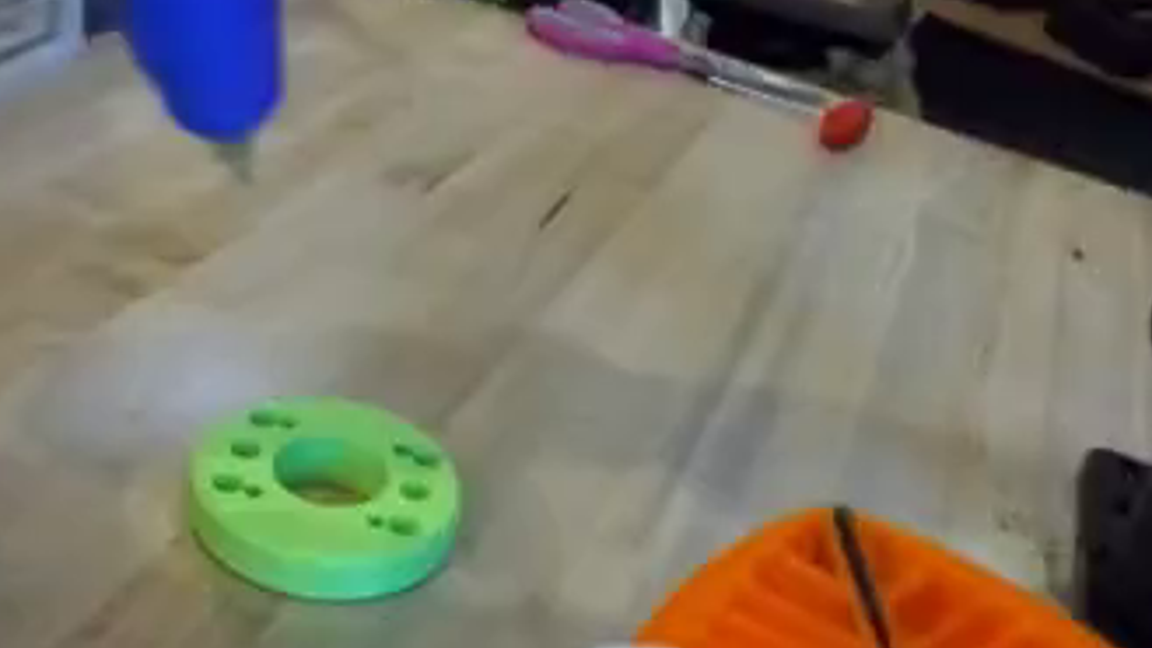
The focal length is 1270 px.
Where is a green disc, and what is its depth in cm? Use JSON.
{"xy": [323, 488], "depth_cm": 43.6}
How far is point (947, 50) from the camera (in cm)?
173.3
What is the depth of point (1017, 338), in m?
0.652
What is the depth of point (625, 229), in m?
0.658
